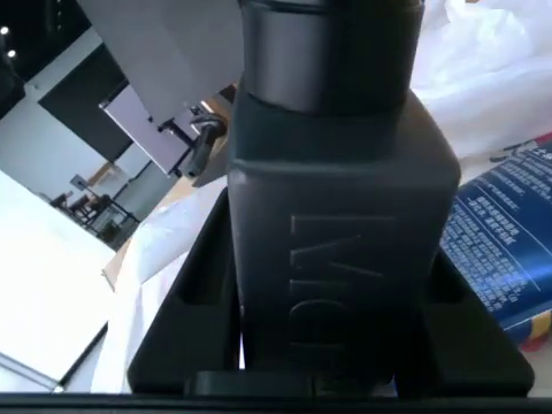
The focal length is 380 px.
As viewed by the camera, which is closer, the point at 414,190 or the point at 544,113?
the point at 414,190

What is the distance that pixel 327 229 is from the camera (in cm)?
6.1

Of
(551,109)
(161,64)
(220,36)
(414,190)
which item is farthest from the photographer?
(161,64)

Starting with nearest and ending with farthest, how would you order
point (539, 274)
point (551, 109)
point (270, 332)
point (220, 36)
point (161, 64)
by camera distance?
point (270, 332)
point (539, 274)
point (551, 109)
point (220, 36)
point (161, 64)

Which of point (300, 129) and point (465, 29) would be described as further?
point (465, 29)

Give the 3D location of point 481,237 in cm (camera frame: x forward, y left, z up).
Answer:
(14.5, -8.0, -1.2)

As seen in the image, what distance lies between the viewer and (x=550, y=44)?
0.187 meters

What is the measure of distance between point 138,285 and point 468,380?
13.9 centimetres

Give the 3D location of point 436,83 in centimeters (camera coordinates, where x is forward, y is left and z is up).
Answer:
(22.1, -9.5, 7.3)

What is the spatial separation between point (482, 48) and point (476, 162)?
0.063 m

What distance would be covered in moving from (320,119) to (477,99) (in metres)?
0.183

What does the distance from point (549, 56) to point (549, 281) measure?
13.0 cm

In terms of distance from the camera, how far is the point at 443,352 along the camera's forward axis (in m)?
0.070

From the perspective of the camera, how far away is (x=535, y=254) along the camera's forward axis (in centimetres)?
12.9

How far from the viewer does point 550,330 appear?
0.131 m

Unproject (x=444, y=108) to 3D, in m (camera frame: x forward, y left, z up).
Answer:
(0.217, -0.098, 0.057)

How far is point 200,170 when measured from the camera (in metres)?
0.702

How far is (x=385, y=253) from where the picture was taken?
0.209ft

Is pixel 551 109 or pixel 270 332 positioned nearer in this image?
pixel 270 332

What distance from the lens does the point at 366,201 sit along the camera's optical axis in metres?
0.058

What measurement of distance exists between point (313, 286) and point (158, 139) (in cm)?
107.8

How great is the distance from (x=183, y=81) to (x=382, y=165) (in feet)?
1.589

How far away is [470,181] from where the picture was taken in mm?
173
